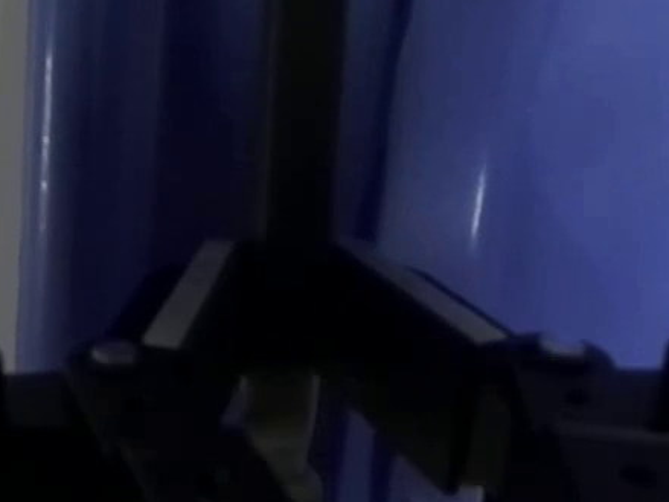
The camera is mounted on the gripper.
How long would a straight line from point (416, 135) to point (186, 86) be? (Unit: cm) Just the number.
4.3
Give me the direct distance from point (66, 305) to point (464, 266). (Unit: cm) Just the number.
7.7
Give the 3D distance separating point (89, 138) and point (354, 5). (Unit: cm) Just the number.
5.4
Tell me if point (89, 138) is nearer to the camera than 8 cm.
no
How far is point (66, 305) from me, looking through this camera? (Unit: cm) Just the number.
18.5
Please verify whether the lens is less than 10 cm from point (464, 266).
no
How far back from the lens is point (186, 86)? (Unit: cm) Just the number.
19.6
